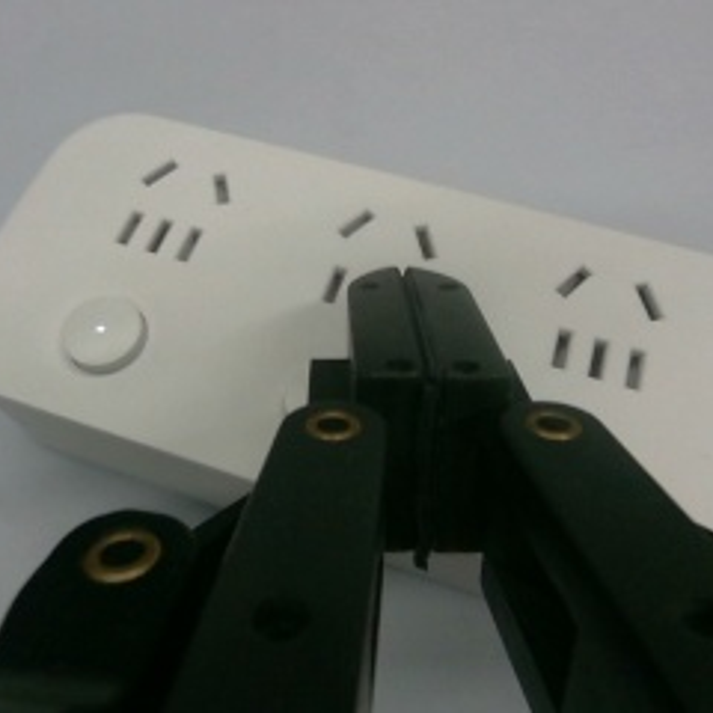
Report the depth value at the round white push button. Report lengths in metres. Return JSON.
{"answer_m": 0.120}
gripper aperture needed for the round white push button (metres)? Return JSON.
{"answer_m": 0.016}
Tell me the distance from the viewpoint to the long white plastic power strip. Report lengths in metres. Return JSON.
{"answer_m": 0.115}
